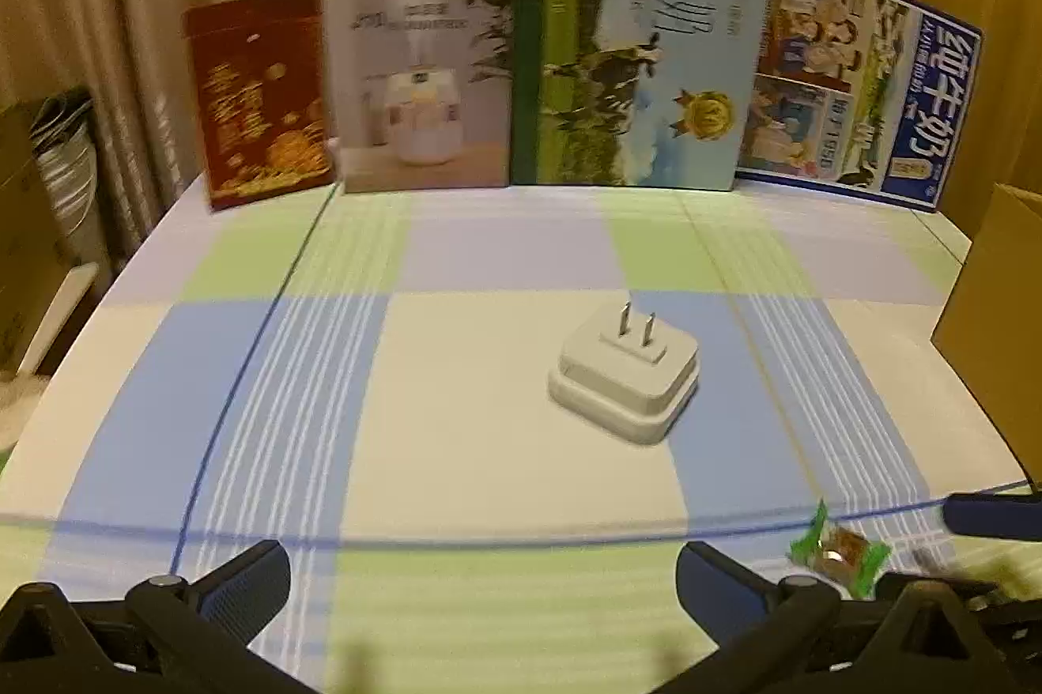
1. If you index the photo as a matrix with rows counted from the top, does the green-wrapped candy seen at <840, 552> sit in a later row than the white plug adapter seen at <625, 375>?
yes
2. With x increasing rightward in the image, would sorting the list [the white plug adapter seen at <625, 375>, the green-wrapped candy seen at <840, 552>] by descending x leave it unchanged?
no
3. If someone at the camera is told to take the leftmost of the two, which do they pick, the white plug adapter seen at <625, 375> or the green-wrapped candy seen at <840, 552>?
the white plug adapter
